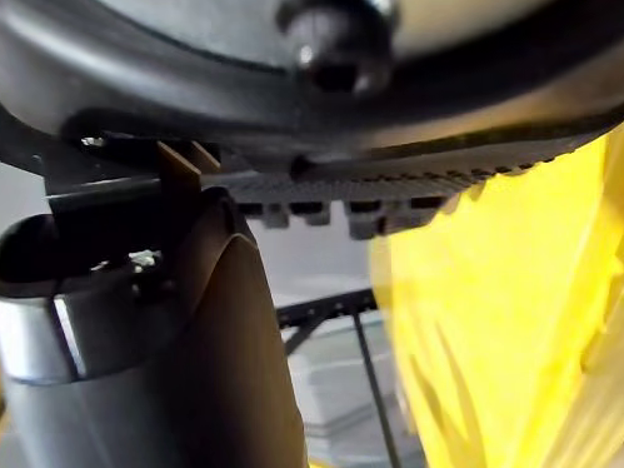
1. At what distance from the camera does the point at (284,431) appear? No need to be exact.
approximately 8 cm
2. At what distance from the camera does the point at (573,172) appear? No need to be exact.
approximately 13 cm
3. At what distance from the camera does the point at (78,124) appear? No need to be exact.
approximately 6 cm
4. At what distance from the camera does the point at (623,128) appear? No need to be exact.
approximately 11 cm
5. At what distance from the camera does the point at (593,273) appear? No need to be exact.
approximately 14 cm
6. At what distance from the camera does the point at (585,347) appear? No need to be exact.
approximately 16 cm
